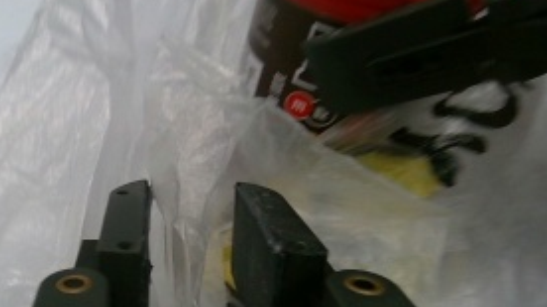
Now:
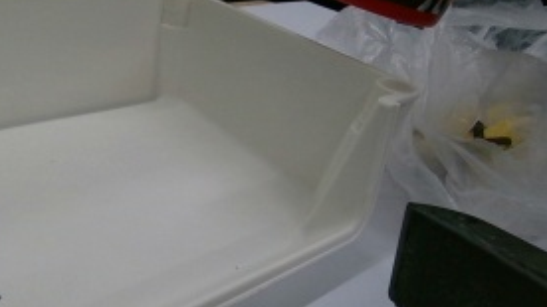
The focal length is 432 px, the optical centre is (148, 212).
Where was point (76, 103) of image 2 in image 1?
out of view
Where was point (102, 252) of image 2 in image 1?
out of view
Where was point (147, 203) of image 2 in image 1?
out of view
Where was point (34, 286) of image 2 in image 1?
out of view
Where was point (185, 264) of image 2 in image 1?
out of view
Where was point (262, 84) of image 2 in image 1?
out of view
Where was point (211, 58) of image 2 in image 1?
out of view
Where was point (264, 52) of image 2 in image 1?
out of view
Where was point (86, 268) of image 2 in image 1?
out of view
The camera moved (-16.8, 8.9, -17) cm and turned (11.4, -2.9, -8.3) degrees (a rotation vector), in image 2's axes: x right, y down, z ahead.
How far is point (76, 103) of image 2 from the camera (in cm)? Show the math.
Match in image 1: out of view, so can't triangulate
Depth ≈ 30.4 cm
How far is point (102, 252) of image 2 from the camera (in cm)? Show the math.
Match in image 1: out of view, so can't triangulate
Depth ≈ 20.9 cm
